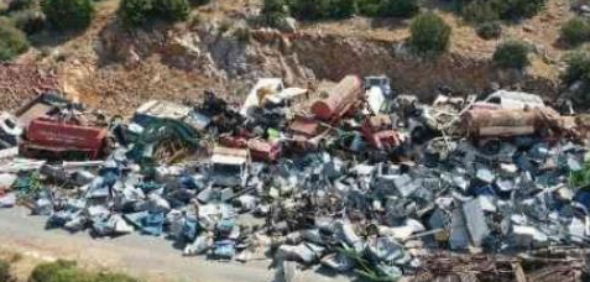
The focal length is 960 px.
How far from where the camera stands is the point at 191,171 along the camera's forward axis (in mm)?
33758

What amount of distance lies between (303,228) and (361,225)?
1.88 meters

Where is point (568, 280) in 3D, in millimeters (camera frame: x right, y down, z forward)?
(8014, 4084, 27677)

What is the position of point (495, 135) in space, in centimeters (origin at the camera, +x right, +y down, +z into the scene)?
(711, -20, 3359)

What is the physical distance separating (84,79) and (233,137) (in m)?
8.47

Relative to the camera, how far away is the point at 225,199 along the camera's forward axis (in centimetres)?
3232

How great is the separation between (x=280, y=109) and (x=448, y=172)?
23.7 feet

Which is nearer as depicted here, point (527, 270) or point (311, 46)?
point (527, 270)

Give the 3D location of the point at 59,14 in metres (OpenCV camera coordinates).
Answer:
(-10.06, -5.43, 41.48)

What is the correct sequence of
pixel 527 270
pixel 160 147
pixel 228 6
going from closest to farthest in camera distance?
1. pixel 527 270
2. pixel 160 147
3. pixel 228 6

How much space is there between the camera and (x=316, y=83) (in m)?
40.1

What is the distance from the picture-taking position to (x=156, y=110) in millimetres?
36334

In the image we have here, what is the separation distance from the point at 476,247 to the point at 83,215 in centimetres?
1279

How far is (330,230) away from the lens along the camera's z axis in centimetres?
2997

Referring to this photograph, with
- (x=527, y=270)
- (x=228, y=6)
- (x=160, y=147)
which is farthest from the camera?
(x=228, y=6)

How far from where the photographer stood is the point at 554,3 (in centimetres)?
4316

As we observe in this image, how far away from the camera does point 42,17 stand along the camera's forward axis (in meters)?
42.6

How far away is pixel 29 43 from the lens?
4126 cm

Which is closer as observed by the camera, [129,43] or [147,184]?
[147,184]

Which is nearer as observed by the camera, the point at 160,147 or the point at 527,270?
the point at 527,270

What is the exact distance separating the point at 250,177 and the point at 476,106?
8654 millimetres

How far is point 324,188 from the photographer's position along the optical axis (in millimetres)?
32244

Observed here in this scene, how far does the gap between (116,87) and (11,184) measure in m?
7.68
